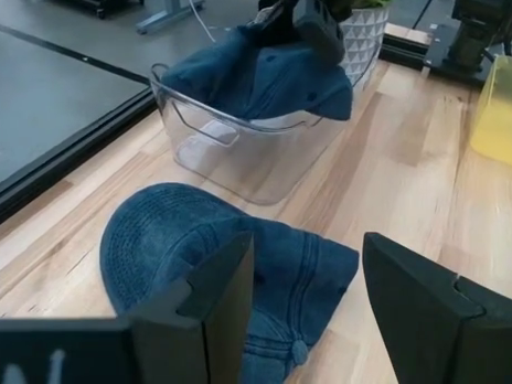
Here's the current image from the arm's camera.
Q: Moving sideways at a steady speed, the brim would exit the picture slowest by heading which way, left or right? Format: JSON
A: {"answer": "right"}
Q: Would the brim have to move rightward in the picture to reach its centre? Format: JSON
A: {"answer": "yes"}
